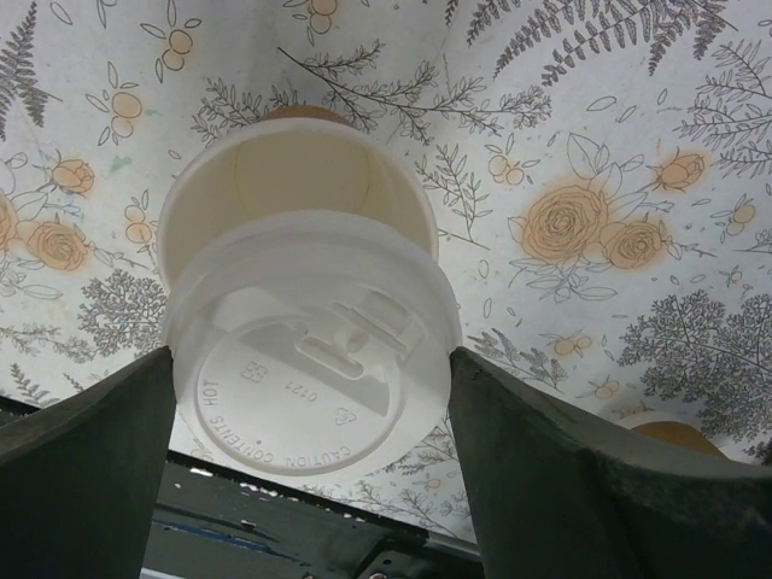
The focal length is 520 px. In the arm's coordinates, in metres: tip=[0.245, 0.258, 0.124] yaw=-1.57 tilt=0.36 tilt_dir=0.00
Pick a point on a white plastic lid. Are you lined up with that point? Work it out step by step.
White plastic lid: pixel (316, 344)
Where the gripper would land: (310, 359)
Error right in the picture ≈ 0.002 m
Error up in the picture ≈ 0.011 m
Picture right, in the arm's axes = (cos(yaw), sin(yaw)) = (cos(-1.57), sin(-1.57)) = (0.001, -1.000)
Picture up, in the arm's axes = (-sin(yaw), cos(yaw)) = (1.000, 0.001)
Move = error right · picture right + error up · picture up = 0.002 · (0.001, -1.000) + 0.011 · (1.000, 0.001) = (0.011, -0.002) m
Target = tip + move = (0.245, 0.258) + (0.011, -0.002) = (0.256, 0.256) m
Length of the move = √(0.011² + (-0.002)²) = 0.011 m
Lined up (within 0.02 m)? 0.011 < 0.02, so yes
